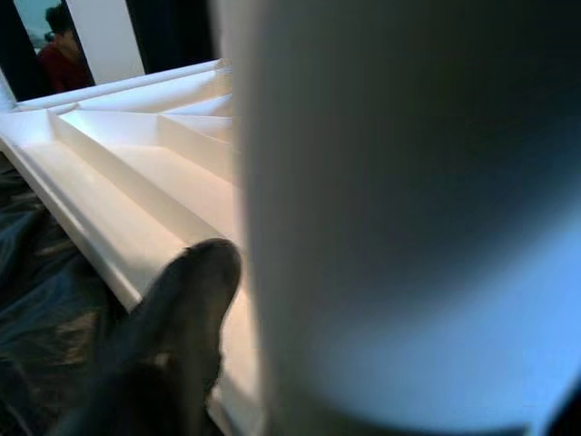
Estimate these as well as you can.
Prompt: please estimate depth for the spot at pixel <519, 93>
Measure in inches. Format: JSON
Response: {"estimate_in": 2.4}

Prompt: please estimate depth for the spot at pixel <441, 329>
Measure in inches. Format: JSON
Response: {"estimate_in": 2.9}

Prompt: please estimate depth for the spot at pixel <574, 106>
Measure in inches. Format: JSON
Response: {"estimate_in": 2.4}

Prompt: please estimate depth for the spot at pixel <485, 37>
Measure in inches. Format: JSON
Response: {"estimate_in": 2.4}

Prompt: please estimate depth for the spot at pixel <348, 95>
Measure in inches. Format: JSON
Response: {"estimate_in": 2.9}

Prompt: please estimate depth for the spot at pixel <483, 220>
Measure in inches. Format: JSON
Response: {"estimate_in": 2.7}

